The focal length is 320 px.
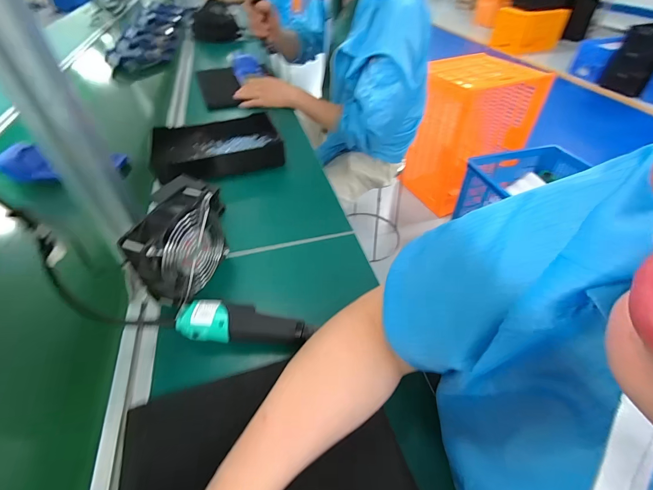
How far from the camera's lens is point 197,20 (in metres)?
1.33

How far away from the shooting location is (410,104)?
93.8cm

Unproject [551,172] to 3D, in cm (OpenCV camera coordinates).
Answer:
(97.5, -31.2, 137.7)

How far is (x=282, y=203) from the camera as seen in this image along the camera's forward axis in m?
0.63

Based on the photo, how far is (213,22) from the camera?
4.487ft

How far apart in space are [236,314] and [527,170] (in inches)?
57.82

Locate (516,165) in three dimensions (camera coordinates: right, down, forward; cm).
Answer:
(81.8, -34.1, 137.1)

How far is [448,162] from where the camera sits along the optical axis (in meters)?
1.75

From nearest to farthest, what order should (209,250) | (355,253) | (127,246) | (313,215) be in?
(127,246) < (209,250) < (355,253) < (313,215)

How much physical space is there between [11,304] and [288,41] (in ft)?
3.20

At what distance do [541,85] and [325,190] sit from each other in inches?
52.63

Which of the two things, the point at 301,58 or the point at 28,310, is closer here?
the point at 28,310

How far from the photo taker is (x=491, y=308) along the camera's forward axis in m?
0.21

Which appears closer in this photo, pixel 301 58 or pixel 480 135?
pixel 301 58

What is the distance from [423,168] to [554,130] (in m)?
1.21

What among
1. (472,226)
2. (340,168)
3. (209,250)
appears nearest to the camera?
(472,226)

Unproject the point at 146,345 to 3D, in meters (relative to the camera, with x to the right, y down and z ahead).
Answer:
(-0.217, 0.120, 0.382)

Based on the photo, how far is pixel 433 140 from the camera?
166.1cm

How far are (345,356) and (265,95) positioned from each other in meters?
0.79

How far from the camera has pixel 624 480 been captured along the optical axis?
0.13 meters

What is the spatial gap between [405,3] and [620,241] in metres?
0.82

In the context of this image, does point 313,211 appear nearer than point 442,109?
Yes

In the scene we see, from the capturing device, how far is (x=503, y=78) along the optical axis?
128.8cm
